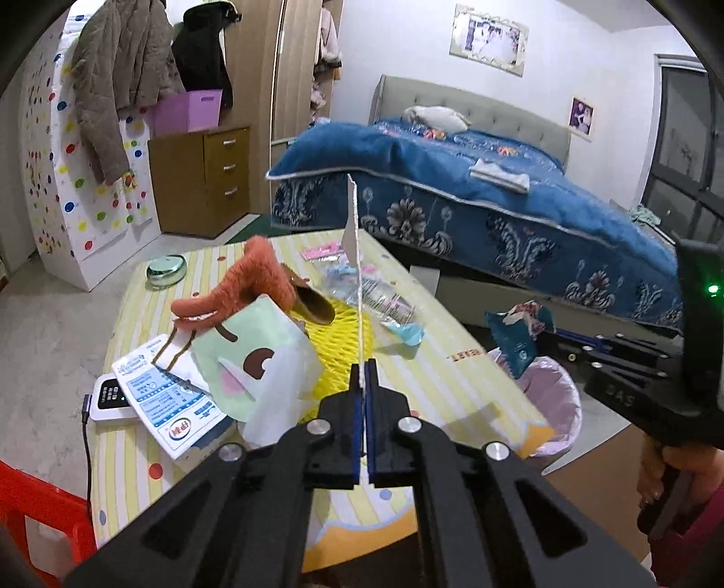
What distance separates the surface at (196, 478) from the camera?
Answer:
0.053 meters.
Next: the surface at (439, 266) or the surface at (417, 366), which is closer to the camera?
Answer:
The surface at (417, 366) is closer to the camera.
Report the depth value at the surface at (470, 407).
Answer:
About 0.251 meters from the camera.
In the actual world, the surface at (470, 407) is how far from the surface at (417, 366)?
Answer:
Close to 0.072 meters.
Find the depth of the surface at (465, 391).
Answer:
I'd estimate 0.267 meters.
